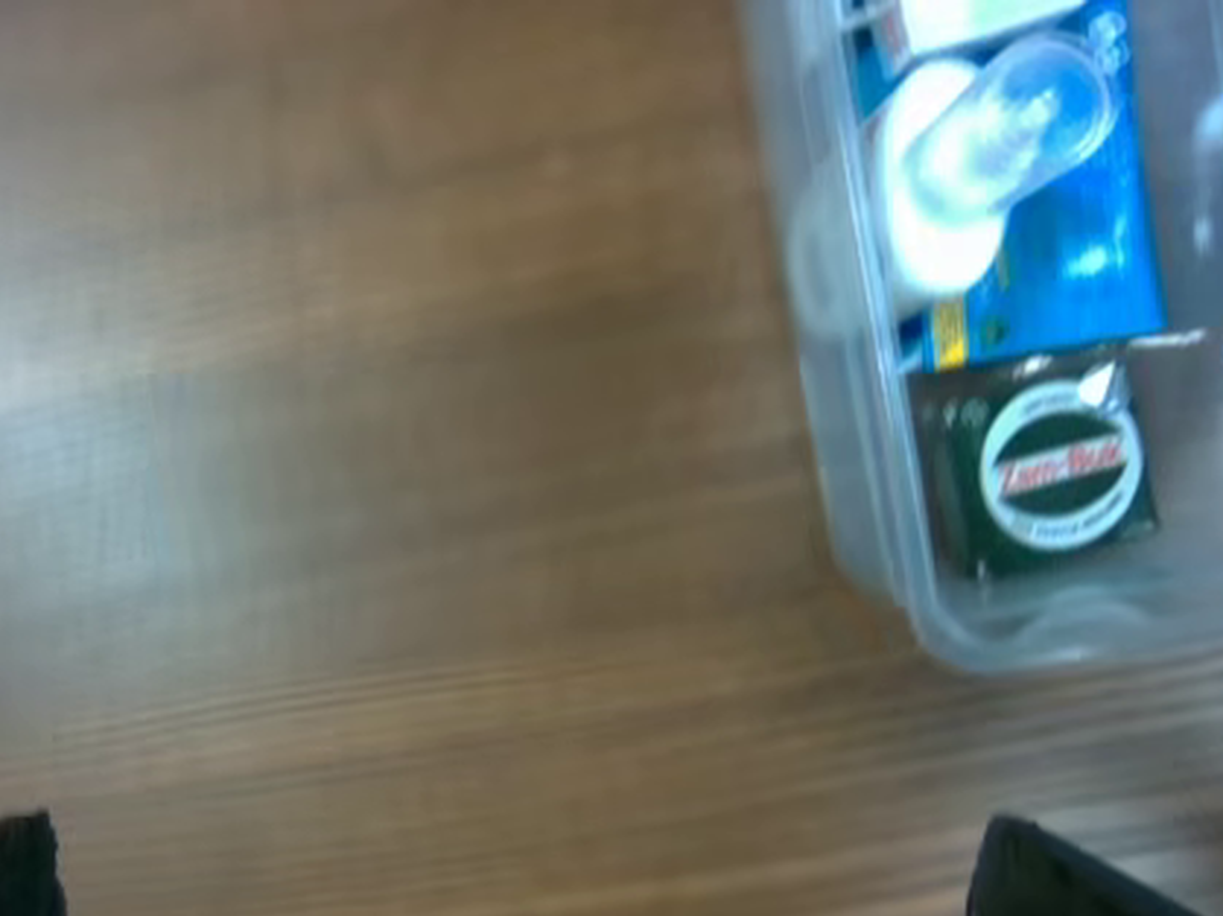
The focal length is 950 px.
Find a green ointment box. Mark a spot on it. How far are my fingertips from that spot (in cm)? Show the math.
Where the fingertips would meet: pixel (514, 863), depth ≈ 9.5 cm
Green ointment box: pixel (1040, 494), depth ≈ 32.3 cm
Forward = object depth - fingertip depth = 32.3 - 9.5 = 22.8 cm
Right of the fingertips ≈ 17.8 cm
Down from the fingertips ≈ -4.5 cm
Distance = sqrt(forward^2 + right^2 + down^2) = sqrt(22.8^2 + 17.8^2 + (-4.5)^2) = 29.3 cm
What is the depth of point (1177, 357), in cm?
33.9
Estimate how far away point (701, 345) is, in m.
0.348
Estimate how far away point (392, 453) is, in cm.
35.3
